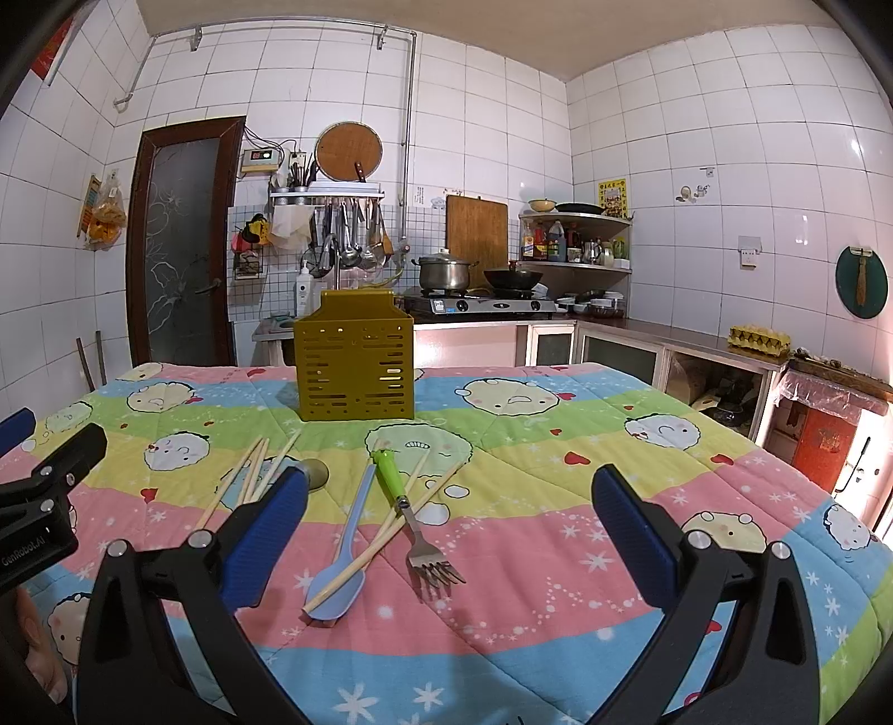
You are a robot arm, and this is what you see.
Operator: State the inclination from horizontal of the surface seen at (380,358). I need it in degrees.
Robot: 88°.
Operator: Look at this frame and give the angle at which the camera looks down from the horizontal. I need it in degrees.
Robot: 15°.
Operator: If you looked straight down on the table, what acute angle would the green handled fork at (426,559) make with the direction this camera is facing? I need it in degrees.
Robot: 24°.
